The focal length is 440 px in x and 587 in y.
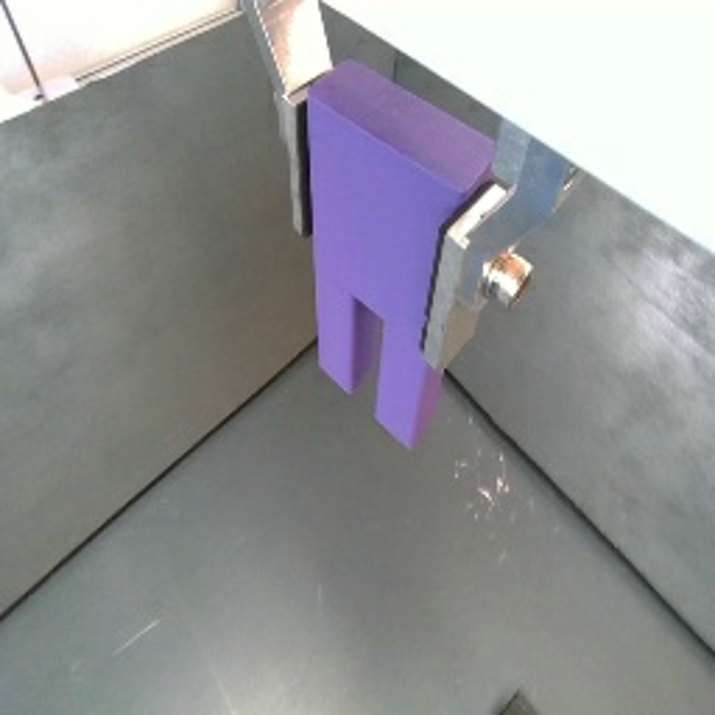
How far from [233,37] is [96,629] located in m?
0.344

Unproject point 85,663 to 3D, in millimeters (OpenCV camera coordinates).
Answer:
(-173, 149, 284)

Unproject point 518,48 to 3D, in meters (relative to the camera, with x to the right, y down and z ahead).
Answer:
(0.029, -0.040, 0.073)

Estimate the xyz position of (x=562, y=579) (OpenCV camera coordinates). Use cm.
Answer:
(15.3, 11.8, 31.1)

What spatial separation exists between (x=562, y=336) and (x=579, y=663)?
17.2cm

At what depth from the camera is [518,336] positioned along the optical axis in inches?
13.90

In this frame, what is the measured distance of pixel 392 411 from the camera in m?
0.185

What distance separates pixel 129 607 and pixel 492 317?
319 millimetres

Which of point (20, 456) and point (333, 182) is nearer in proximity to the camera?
point (333, 182)

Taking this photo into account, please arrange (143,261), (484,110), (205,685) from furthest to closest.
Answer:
(484,110) > (143,261) > (205,685)

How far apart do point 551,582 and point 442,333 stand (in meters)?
0.244

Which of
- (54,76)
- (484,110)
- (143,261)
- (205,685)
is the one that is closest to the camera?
(205,685)

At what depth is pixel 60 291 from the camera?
0.297 m

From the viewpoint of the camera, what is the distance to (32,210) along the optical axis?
0.288 meters

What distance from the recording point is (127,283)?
31.8 centimetres

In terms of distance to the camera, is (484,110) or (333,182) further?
(484,110)

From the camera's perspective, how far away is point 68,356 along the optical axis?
0.302 meters

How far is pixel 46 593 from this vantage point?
30.4 cm

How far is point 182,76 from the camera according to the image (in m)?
0.329

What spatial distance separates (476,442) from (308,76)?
281 millimetres

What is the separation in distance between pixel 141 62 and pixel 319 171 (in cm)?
25.2

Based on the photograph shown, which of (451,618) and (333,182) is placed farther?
(451,618)

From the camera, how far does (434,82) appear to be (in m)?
0.401
